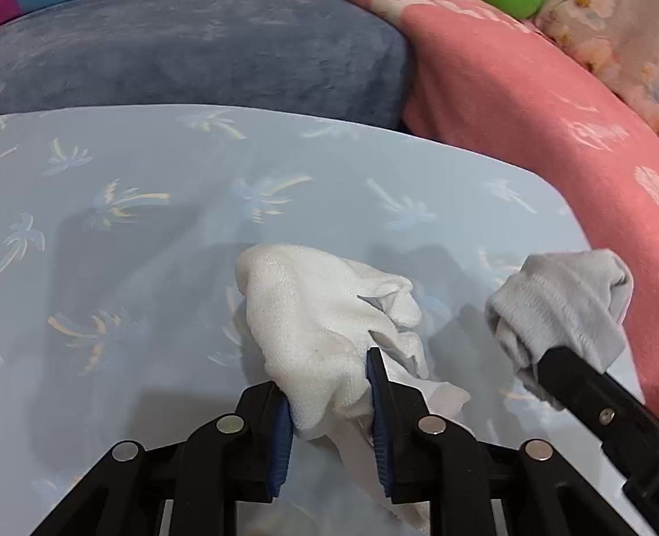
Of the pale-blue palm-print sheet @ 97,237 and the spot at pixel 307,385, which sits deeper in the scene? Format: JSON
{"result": "pale-blue palm-print sheet @ 97,237"}
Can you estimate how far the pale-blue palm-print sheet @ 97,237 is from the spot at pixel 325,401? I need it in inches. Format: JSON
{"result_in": 6.5}
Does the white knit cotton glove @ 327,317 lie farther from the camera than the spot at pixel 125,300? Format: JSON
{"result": false}
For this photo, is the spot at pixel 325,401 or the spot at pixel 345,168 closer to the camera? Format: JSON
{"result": "spot at pixel 325,401"}
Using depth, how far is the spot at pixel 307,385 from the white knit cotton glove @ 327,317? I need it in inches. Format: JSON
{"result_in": 1.0}
